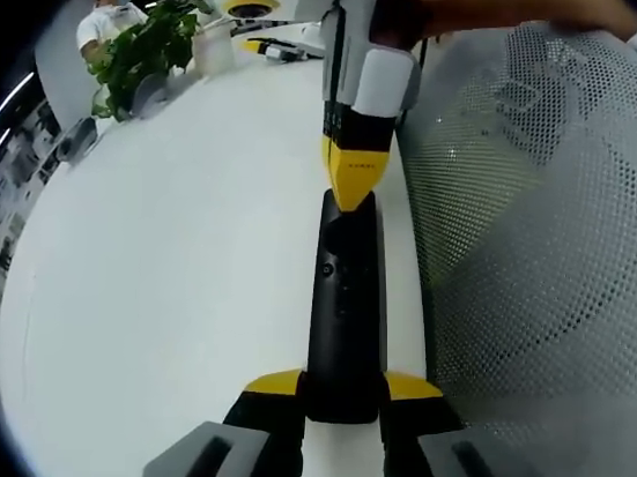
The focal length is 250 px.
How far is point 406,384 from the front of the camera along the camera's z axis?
8.2 centimetres

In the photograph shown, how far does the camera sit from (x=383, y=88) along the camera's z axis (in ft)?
0.27

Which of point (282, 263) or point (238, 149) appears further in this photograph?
point (238, 149)

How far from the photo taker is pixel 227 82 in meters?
0.39

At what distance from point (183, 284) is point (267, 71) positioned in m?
0.42

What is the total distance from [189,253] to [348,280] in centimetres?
12.8

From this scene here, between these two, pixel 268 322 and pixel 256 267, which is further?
pixel 256 267

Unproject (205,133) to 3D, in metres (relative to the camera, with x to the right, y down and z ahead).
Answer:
(-0.151, -0.137, 0.275)

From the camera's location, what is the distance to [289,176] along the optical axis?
208 mm

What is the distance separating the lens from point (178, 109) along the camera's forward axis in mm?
351

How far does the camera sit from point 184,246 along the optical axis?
0.18 m

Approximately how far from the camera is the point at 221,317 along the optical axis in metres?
0.15

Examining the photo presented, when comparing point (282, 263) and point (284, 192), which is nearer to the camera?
point (282, 263)

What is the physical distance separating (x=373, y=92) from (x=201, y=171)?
0.676 ft

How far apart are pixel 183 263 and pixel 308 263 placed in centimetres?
10.1

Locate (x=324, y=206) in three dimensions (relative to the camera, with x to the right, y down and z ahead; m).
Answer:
(0.004, -0.022, 0.167)

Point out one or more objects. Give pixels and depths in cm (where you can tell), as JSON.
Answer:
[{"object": "white cup", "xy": [205, 52]}, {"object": "long black remote", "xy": [343, 299], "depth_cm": 13.2}, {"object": "grey mesh chair", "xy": [541, 243]}, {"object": "potted plant", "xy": [136, 52]}, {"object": "white table", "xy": [170, 278], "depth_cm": 16.6}]

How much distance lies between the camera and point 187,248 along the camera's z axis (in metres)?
0.18
